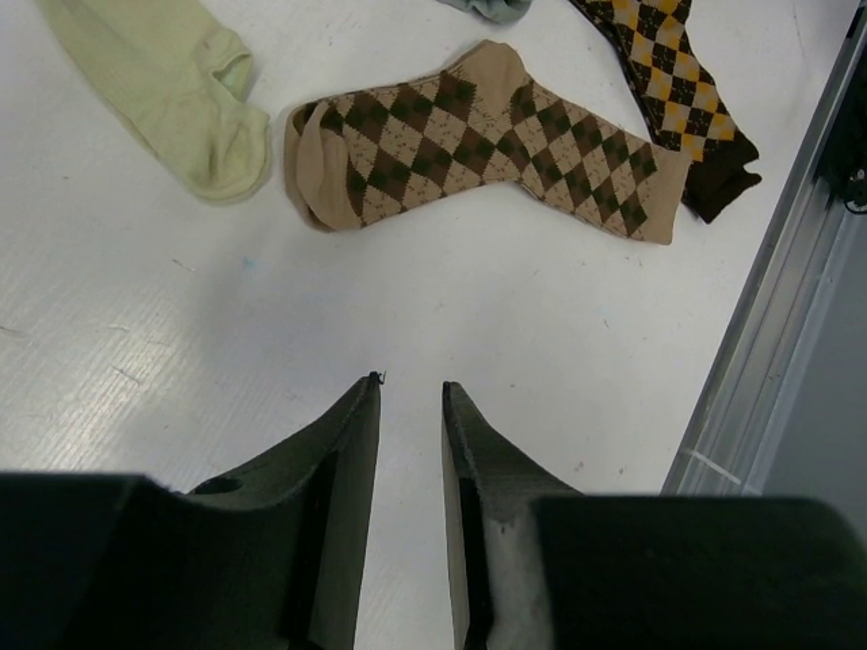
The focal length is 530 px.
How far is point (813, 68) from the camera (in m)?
0.507
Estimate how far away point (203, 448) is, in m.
0.290
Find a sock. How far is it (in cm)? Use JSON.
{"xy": [172, 71], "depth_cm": 27.4}
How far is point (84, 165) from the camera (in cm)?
27.0
